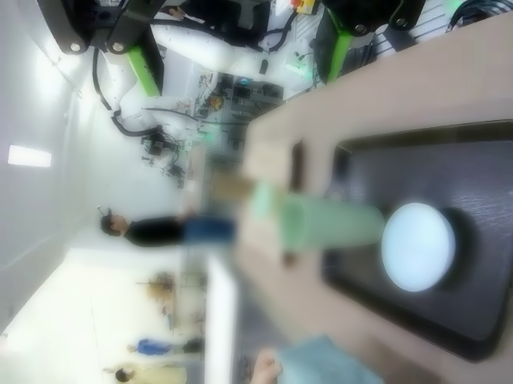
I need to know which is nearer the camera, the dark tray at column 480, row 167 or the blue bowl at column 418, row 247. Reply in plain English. It's the dark tray.
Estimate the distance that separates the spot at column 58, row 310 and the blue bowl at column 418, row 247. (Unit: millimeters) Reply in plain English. That's roughly 4891 mm.
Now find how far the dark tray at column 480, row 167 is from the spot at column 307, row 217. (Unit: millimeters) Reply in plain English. About 249 mm.
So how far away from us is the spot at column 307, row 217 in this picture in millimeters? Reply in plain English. I'd say 396 mm.
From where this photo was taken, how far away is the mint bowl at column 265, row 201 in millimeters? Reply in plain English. About 843 mm from the camera.
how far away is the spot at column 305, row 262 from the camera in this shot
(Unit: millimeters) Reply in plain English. 778 mm.
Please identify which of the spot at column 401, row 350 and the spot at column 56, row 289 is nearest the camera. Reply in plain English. The nearer one is the spot at column 401, row 350.
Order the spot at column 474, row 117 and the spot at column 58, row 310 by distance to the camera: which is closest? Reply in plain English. Should be the spot at column 474, row 117.
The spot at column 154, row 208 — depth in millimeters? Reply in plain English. I'd say 4906 mm.
